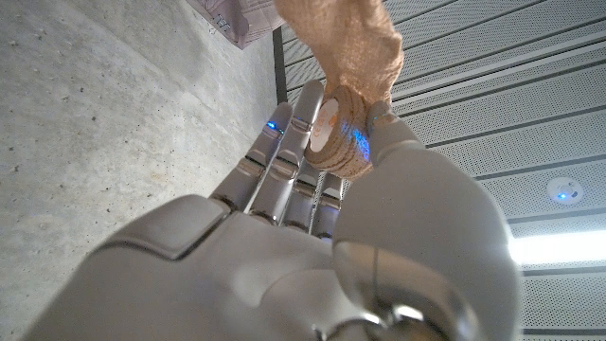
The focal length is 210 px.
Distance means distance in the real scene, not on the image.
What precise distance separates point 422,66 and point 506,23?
44.1cm

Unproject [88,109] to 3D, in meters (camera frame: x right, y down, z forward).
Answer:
(-0.469, -0.136, 0.452)

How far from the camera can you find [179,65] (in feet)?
2.329

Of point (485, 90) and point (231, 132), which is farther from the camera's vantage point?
point (485, 90)

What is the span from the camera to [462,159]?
3.532 feet

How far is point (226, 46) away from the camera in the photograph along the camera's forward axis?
100.7cm

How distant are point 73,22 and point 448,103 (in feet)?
4.809

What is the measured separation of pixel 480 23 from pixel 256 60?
1312 mm

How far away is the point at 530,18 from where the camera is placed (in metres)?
1.109

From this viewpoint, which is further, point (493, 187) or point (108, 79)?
point (493, 187)

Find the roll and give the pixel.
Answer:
[339,142]

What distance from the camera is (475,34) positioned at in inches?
46.72

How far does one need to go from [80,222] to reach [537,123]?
1.680m

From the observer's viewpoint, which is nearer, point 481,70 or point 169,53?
point 169,53

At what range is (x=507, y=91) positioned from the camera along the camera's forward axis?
1.078 m

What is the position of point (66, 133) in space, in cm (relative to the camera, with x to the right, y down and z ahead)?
(-47.1, -8.1, 41.3)

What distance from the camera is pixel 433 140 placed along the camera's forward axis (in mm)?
1146

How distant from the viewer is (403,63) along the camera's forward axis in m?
1.294
